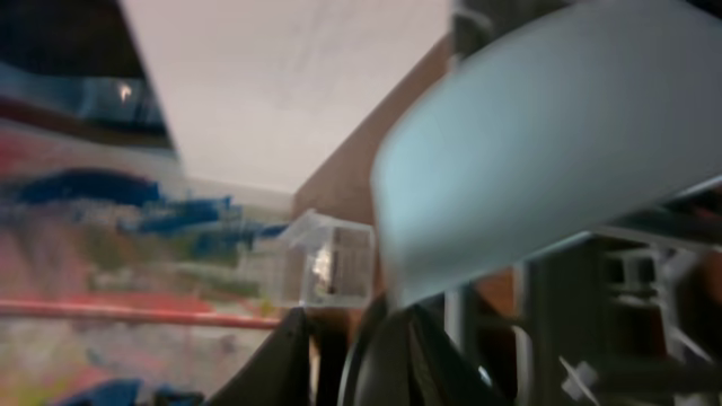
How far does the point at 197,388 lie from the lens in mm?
1073

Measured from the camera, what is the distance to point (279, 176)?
3.514ft

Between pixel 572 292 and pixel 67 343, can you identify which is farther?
pixel 67 343

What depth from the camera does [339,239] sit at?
0.490m

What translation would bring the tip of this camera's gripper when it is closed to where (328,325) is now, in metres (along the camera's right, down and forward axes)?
(-0.049, 0.176, 0.525)

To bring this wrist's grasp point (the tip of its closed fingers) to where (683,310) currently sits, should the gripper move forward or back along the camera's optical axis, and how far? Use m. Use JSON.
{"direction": "forward", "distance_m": 0.059}

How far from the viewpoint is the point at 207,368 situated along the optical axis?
109.1 cm

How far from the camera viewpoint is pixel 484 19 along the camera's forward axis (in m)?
0.205

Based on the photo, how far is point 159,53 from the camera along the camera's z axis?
52.1 cm

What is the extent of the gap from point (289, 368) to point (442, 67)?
0.404m

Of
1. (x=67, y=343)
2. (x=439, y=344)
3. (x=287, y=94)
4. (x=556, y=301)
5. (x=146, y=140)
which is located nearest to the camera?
(x=439, y=344)

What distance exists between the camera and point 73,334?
0.993 m

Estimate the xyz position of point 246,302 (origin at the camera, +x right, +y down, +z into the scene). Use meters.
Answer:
(-0.352, 0.323, 1.158)

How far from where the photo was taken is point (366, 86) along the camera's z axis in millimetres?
545

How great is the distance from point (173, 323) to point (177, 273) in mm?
145

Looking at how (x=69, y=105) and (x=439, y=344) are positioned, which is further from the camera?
(x=69, y=105)

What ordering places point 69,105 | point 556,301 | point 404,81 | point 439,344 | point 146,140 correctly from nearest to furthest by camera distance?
point 439,344
point 556,301
point 404,81
point 69,105
point 146,140

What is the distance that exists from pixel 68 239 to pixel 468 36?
121.4cm

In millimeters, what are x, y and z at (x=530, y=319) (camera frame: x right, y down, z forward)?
(79, 54, 166)

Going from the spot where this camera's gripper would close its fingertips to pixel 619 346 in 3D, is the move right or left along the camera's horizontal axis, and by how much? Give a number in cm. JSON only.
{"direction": "right", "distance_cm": 12.6}

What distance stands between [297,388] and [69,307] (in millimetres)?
1238

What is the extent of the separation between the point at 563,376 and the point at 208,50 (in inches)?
21.02

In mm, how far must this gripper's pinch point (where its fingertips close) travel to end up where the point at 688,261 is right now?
155

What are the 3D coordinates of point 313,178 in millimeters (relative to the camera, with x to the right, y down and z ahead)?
(-120, -60, 990)

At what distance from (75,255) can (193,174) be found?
0.388m

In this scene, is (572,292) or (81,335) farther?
(81,335)

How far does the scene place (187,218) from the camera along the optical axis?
1138 mm
